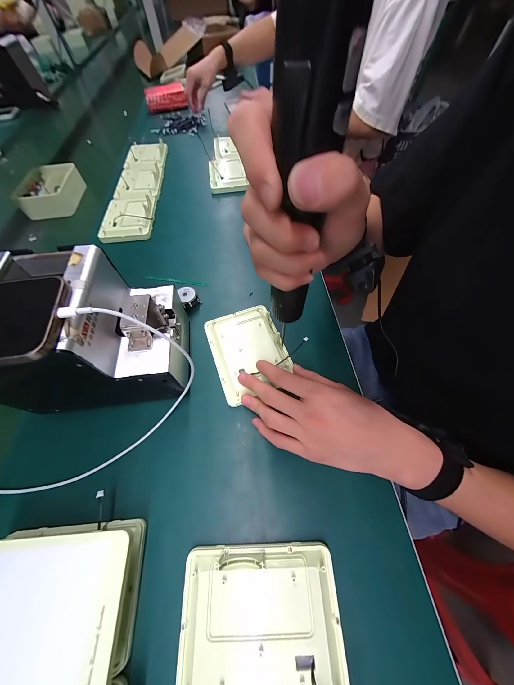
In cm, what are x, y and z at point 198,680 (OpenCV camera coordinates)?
(-4.5, 26.1, 17.6)

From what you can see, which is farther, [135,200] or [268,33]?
[268,33]

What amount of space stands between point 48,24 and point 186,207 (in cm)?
158.0

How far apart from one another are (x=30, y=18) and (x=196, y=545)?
2443 mm

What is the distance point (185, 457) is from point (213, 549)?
3.56 inches

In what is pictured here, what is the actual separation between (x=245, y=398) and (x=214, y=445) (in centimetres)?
6.6

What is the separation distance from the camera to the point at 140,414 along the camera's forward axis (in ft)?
0.94

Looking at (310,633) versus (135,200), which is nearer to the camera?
(310,633)

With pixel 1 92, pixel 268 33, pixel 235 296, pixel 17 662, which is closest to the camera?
pixel 17 662

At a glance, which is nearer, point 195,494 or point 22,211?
point 195,494

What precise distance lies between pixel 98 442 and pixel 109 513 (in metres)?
0.08

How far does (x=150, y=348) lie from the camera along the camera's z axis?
0.817 feet

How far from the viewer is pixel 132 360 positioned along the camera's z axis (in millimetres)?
241

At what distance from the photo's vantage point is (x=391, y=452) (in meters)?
0.23

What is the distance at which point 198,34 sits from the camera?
1000mm

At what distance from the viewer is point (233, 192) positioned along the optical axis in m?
0.54

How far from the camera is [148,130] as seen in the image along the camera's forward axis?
27.92 inches

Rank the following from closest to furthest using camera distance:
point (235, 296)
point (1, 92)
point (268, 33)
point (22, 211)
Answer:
point (235, 296)
point (22, 211)
point (268, 33)
point (1, 92)

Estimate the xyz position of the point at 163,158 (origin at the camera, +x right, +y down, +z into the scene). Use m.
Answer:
(-0.249, -0.488, 0.605)

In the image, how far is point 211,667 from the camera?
0.583ft

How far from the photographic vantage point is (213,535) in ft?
0.76

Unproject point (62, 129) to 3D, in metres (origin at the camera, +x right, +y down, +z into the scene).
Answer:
(-0.800, -0.878, 0.939)

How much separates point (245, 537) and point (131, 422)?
18.3 centimetres
